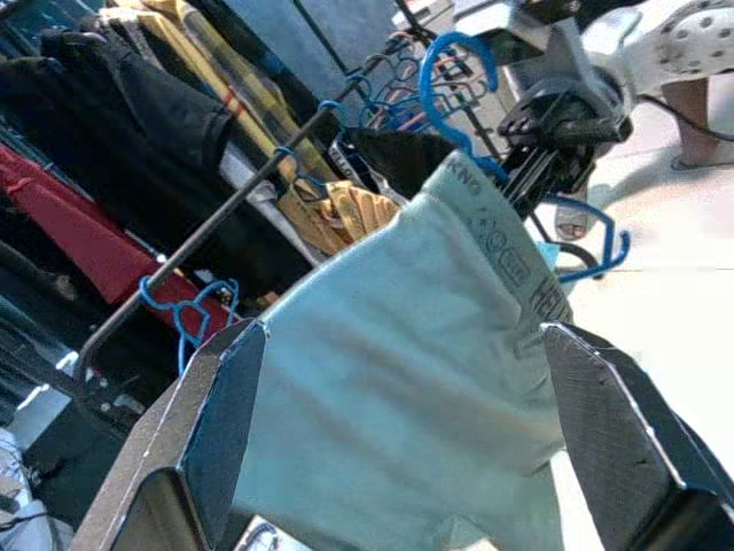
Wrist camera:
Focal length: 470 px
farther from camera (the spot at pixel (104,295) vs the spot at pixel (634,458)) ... the spot at pixel (104,295)
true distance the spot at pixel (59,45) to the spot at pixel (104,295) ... 47.7 cm
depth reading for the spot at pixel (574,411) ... 9.4 cm
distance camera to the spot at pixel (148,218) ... 85.6 cm
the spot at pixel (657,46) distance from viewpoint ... 31.3 cm
